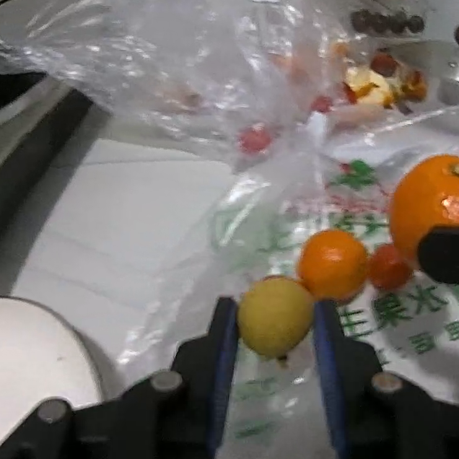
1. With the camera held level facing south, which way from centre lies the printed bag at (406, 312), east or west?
West
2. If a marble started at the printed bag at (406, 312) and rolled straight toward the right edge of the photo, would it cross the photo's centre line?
No
